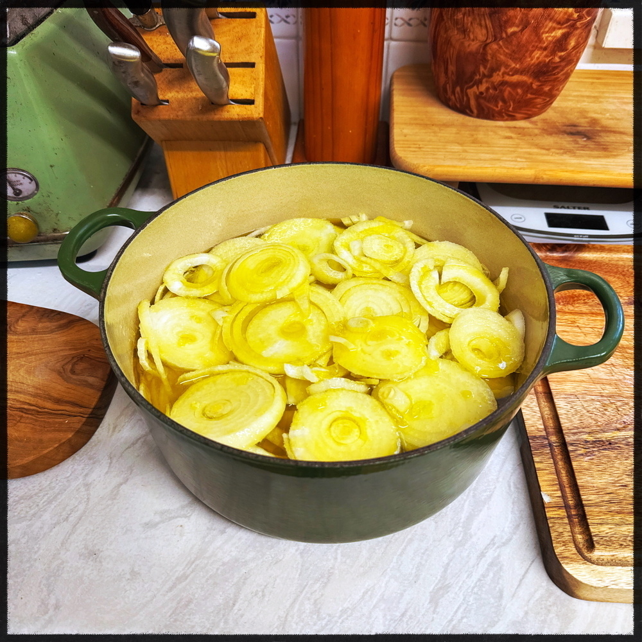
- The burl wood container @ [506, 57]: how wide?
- 0.11 m
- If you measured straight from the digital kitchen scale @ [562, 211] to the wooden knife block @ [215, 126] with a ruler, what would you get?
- 0.28 m
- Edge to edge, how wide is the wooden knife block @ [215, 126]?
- 0.10 m
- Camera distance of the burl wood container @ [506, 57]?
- 0.56 m
